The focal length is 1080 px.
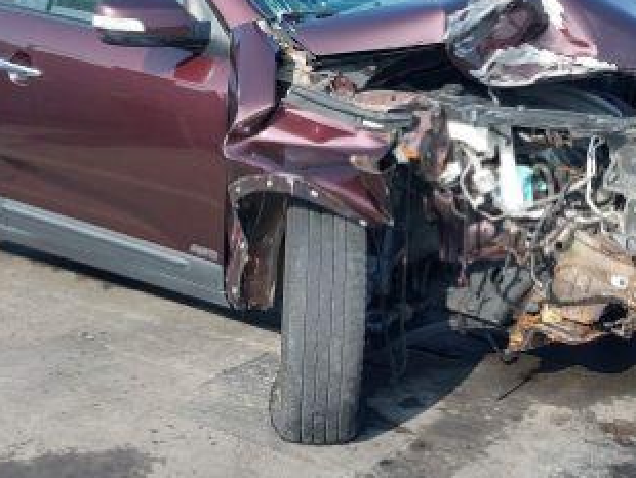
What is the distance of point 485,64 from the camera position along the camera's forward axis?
10.8 ft

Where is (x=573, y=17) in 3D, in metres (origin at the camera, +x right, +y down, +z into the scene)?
(0.77, -0.67, 3.27)

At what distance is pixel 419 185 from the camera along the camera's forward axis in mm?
3471

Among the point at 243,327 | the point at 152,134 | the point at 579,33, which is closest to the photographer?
the point at 579,33

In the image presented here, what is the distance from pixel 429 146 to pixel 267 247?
2.25 ft

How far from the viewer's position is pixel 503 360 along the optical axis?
14.0ft

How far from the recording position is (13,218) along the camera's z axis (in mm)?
4529

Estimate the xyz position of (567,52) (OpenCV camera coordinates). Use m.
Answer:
(0.75, -0.56, 3.25)

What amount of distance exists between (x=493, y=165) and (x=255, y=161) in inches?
29.8

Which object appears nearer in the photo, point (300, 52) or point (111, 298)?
point (300, 52)

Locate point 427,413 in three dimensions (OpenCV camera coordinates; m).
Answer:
(0.39, 0.62, 3.88)

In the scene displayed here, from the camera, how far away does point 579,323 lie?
11.3 ft

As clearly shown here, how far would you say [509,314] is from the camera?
356 centimetres

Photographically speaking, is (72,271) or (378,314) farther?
(72,271)

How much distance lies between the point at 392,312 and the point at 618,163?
3.03ft

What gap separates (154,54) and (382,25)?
0.91 meters

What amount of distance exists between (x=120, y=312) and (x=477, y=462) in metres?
1.87

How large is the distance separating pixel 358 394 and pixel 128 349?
124 cm

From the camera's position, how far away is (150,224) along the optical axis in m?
4.03

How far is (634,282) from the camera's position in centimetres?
327

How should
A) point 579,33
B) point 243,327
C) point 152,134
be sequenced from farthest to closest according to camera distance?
point 243,327, point 152,134, point 579,33

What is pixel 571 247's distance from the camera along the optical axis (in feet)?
11.0

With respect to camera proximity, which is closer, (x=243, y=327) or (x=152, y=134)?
(x=152, y=134)
